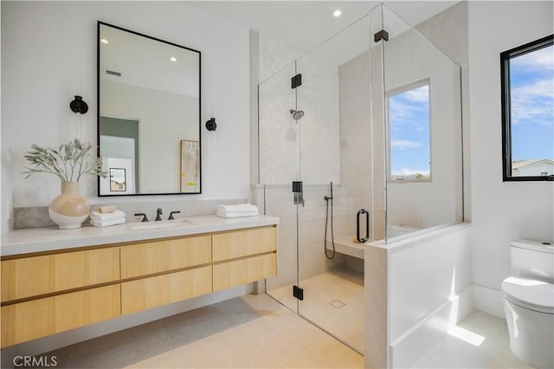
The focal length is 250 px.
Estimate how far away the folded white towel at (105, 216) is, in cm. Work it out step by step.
Edge pixels: (89, 217), (125, 214)
Actual size ≈ 25.2 cm
Size in pixels = √((125 − 89)² + (217 − 214)²) = 36 px
Depth = focal length × actual size / size in pixels = 250 × 25.2 / 36 = 175.0 cm
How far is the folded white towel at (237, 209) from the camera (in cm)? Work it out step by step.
Edge pixels: (216, 207), (258, 208)
Actual size ≈ 37.3 cm
Size in pixels = √((258 − 216)² + (208 − 207)²) = 42 px
Depth = focal length × actual size / size in pixels = 250 × 37.3 / 42 = 222.0 cm
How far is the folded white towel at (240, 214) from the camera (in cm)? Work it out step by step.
Edge pixels: (216, 215), (258, 215)
Actual size ≈ 37.4 cm
Size in pixels = 258 − 216 = 42 px
Depth = focal length × actual size / size in pixels = 250 × 37.4 / 42 = 222.6 cm
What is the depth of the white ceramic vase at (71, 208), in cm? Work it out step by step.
Edge pixels: (69, 181), (69, 229)
Actual size ≈ 31.5 cm
Size in pixels = 229 − 181 = 48 px
Depth = focal length × actual size / size in pixels = 250 × 31.5 / 48 = 164.1 cm
